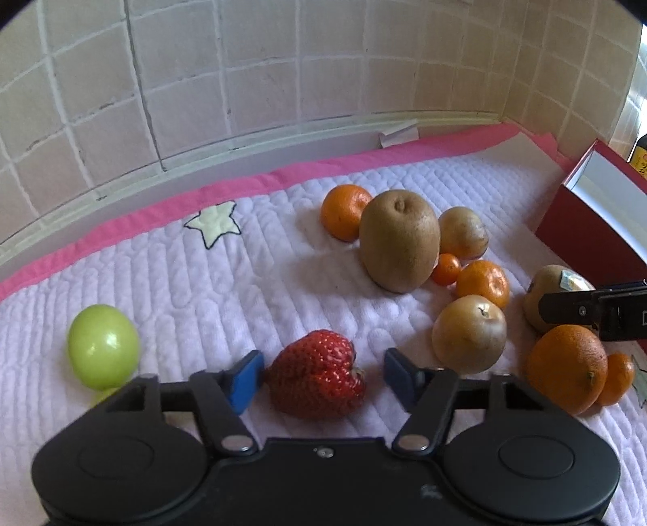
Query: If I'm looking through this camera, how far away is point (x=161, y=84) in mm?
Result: The camera is 192 mm from point (x=161, y=84).
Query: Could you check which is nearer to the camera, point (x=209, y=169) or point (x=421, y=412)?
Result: Point (x=421, y=412) is nearer.
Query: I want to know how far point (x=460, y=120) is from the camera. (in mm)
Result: Around 368 mm.
